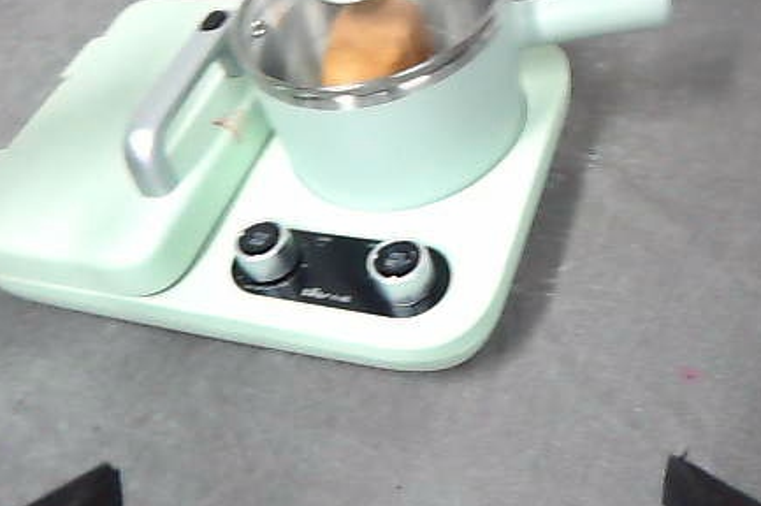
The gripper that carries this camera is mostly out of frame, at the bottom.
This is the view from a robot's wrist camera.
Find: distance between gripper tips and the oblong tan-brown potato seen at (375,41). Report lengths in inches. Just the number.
13.8
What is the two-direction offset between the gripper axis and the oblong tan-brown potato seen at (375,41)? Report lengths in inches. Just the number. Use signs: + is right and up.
(-0.4, 1.8)
